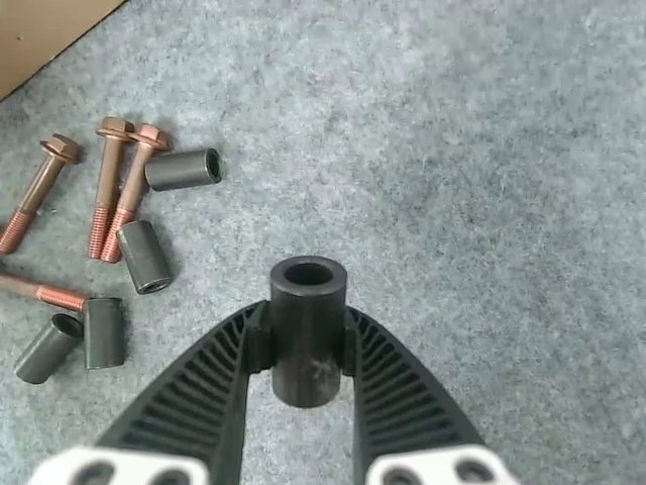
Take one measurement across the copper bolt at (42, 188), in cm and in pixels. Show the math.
True size: about 6.7 cm
Edges: (20, 241), (65, 136)
Size in pixels = sqrt((65 - 20)^2 + (241 - 136)^2) = 114 px
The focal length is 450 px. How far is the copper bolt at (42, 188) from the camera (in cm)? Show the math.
Depth = focal length * true size / size in pixels = 450 * 6.7 / 114 = 26.4 cm
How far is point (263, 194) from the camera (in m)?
0.23
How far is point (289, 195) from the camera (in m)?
0.23
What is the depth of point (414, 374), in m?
0.10
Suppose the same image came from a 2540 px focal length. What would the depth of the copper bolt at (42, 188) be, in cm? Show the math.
Depth = focal length * true size / size in pixels = 2540 * 6.7 / 114 = 149.3 cm
